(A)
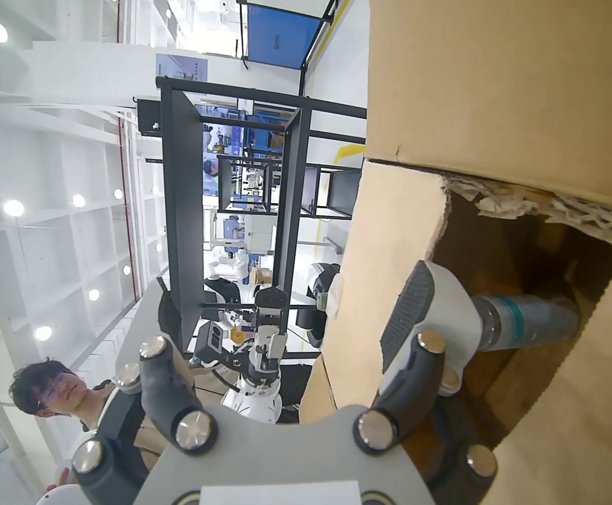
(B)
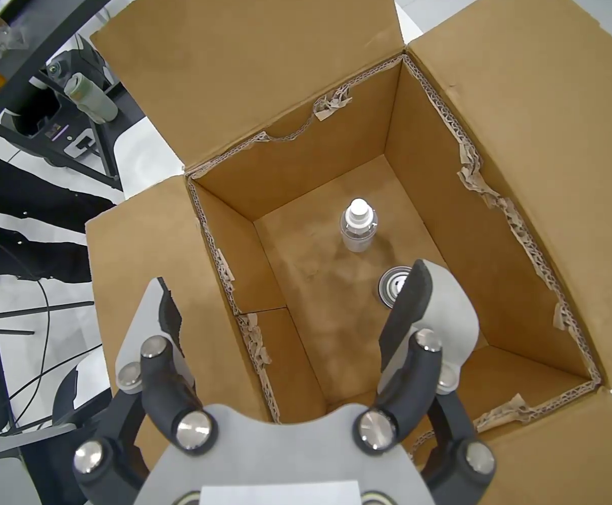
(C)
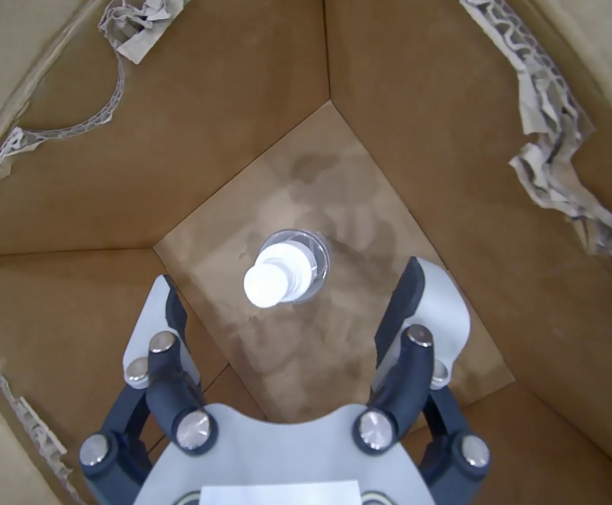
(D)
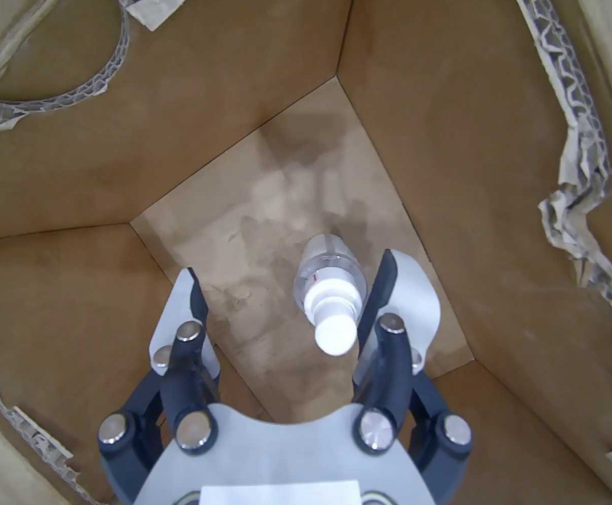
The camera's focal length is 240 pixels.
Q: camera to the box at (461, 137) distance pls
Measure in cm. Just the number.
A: 10.3
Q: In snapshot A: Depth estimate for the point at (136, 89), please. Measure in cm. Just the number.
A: 289.0
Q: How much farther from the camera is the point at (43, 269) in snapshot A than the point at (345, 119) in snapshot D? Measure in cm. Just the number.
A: 303.8
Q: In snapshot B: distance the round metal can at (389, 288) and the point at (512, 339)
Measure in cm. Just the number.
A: 12.5
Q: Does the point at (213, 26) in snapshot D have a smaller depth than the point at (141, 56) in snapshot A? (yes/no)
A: Yes
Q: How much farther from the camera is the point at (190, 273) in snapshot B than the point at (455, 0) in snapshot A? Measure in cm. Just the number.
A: 12.2
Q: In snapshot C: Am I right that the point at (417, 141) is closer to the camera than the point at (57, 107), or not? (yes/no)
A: No
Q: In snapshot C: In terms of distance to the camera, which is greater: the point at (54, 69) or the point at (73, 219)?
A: point at (73, 219)
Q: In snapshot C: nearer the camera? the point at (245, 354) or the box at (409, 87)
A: box at (409, 87)
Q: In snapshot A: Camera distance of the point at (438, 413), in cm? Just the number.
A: 7.8
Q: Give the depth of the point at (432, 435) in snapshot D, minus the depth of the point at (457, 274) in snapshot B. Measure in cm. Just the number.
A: -22.2
